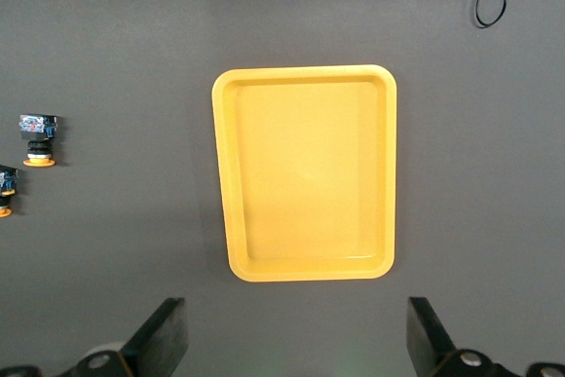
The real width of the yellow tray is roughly 27 cm.
